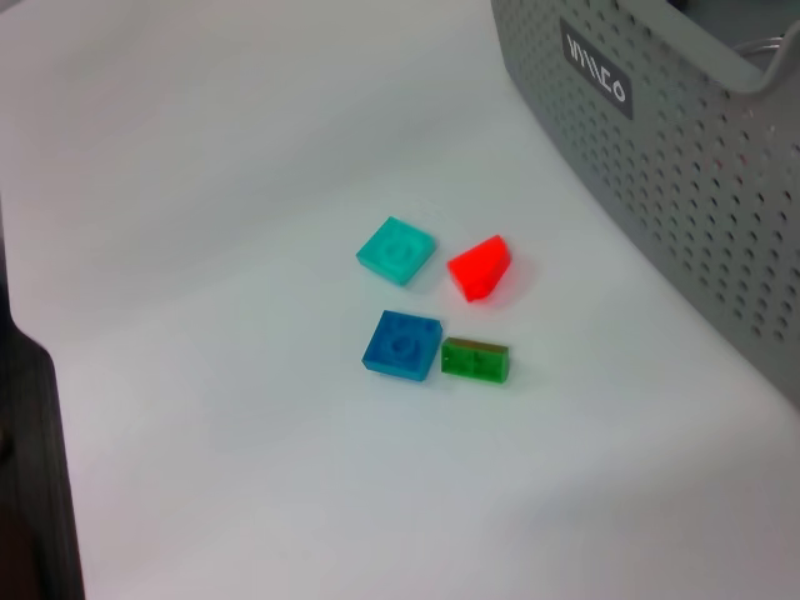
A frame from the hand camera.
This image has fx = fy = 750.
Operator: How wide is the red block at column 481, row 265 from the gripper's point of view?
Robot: 2.2 centimetres.
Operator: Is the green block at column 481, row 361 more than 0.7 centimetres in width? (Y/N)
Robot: Y.
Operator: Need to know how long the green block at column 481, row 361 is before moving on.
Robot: 3.3 centimetres.
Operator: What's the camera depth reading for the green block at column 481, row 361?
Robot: 36.1 centimetres.
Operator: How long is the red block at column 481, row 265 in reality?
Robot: 3.2 centimetres.
